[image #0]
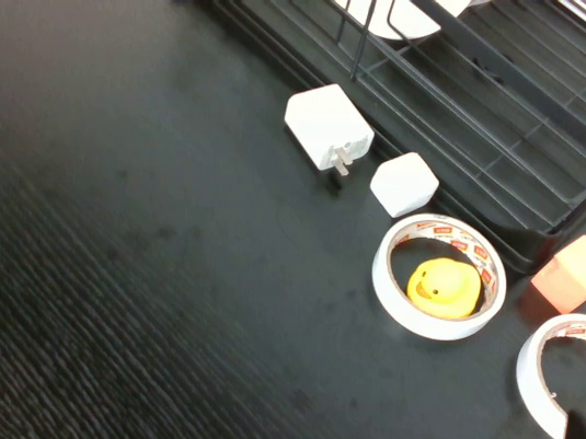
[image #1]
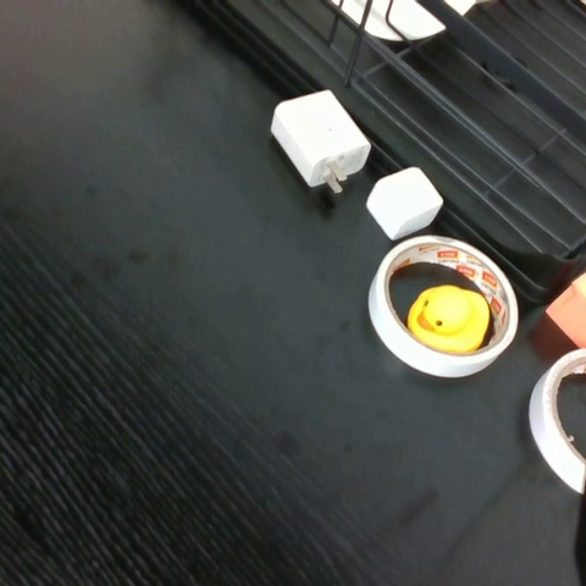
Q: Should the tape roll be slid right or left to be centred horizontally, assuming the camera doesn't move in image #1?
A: Left
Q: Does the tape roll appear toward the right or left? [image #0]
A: Right
